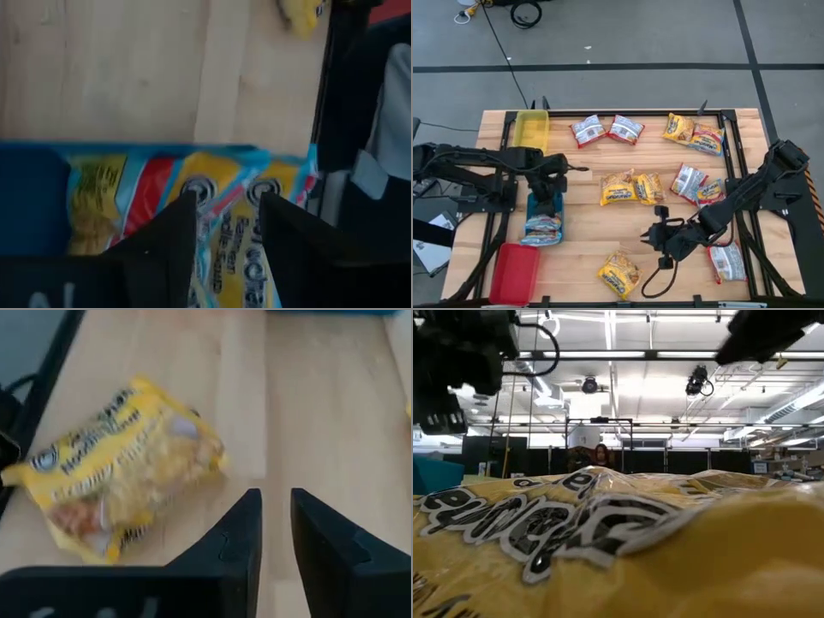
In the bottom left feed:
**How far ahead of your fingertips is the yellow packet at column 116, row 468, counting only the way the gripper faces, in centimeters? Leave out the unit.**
9.9

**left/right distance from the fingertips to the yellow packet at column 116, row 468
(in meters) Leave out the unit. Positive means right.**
-0.101

